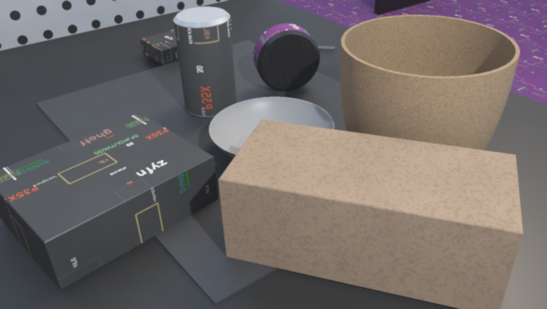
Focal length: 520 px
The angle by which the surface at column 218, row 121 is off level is 57 degrees.
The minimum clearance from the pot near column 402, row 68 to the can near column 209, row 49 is 0.142 metres.
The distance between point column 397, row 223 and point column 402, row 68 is 0.291 metres.
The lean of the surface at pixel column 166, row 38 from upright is 90 degrees.
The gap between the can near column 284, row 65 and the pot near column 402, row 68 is 0.104 metres.
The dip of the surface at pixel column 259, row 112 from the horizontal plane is 47 degrees.
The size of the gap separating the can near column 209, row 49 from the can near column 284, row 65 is 0.036 metres.
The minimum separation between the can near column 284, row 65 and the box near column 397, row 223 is 0.211 metres.
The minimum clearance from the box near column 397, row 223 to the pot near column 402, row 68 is 0.036 metres.
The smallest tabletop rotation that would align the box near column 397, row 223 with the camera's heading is 70 degrees.
